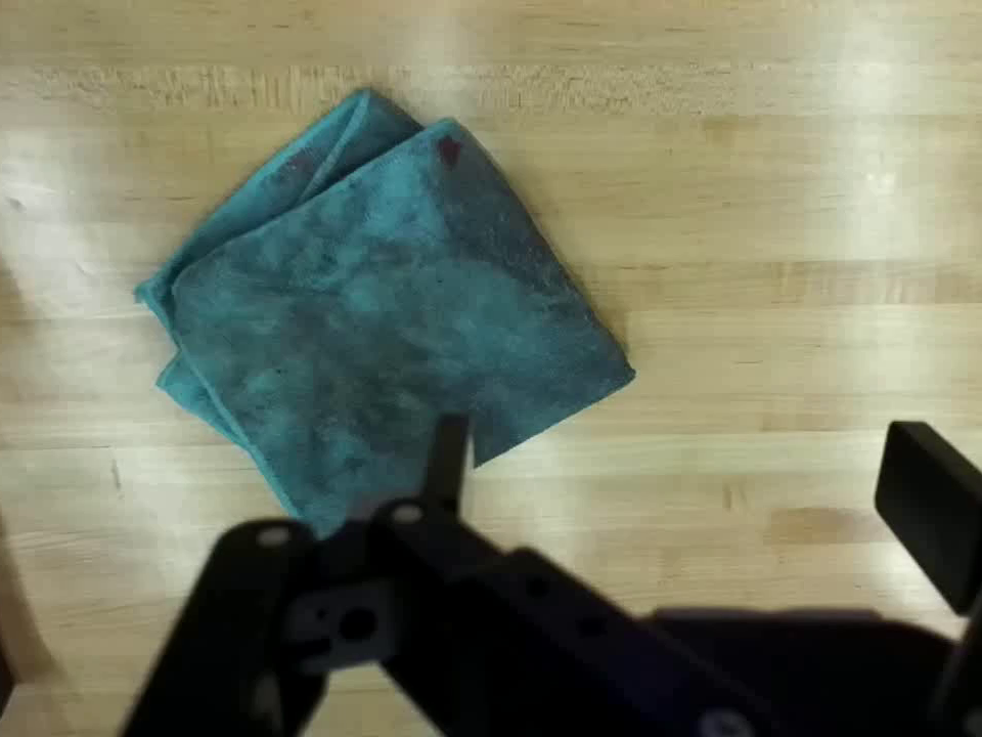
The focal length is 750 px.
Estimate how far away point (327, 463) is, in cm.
42.3
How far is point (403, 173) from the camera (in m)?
0.370
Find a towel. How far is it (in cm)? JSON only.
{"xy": [366, 303], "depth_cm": 40.4}
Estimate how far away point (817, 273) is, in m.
0.428
